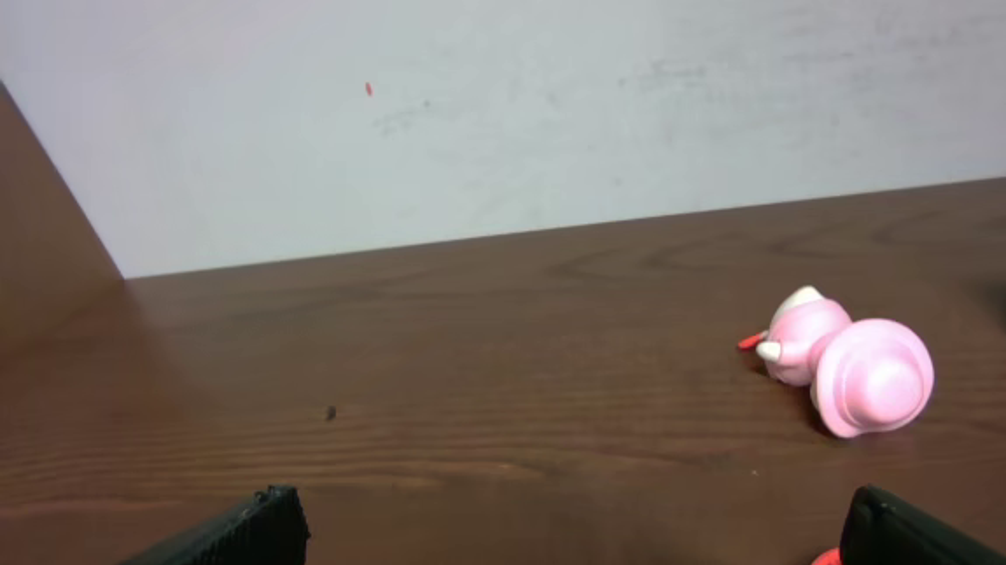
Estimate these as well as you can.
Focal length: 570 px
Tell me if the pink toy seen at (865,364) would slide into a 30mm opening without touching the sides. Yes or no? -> No.
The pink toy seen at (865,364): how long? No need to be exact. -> Roughly 10cm.
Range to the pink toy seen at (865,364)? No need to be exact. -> Roughly 29cm.
